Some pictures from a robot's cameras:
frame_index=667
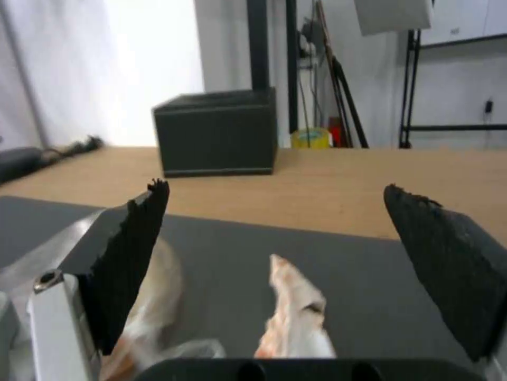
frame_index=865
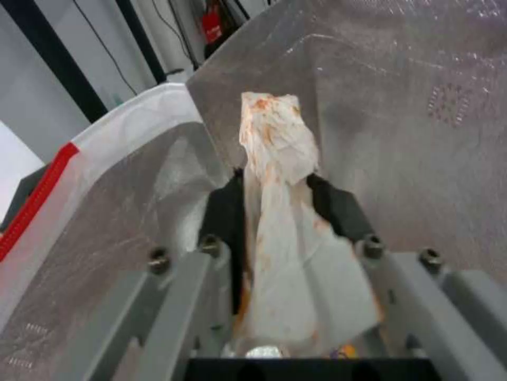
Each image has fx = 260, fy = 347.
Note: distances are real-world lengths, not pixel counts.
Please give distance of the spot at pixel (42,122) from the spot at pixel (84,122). about 0.137 m
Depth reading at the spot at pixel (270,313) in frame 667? about 0.204 m
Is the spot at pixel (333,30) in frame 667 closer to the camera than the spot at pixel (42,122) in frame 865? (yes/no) no
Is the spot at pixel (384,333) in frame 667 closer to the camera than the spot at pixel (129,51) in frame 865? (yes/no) yes
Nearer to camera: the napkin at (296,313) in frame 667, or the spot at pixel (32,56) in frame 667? the napkin at (296,313) in frame 667
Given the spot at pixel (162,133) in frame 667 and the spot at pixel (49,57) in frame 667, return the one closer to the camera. the spot at pixel (162,133) in frame 667
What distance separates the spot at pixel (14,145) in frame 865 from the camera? about 0.591 m
